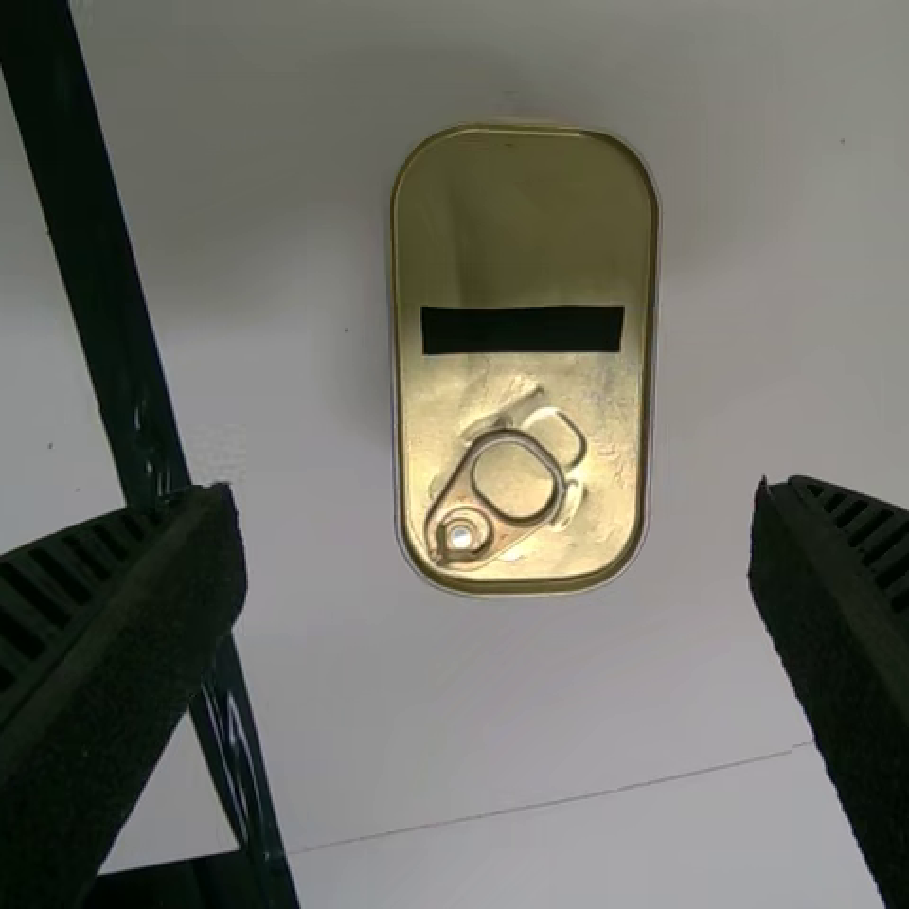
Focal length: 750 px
Would you mind estimating how wide the gold-lidded tin near 525,247 is? [millimetres]
57 mm
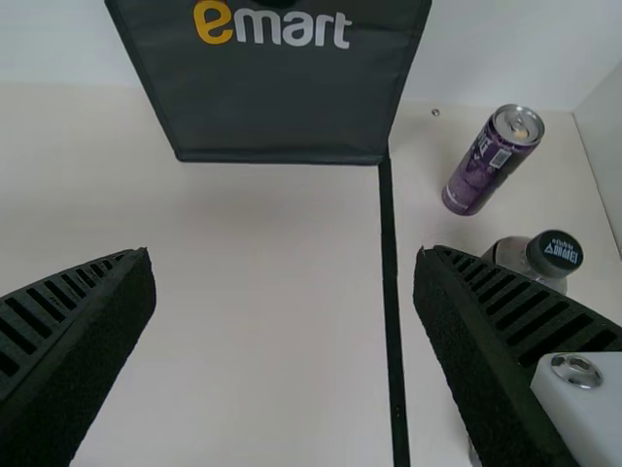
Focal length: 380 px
Would you mind estimating how wide the can near 486,164 is? [millimetres]
54 mm
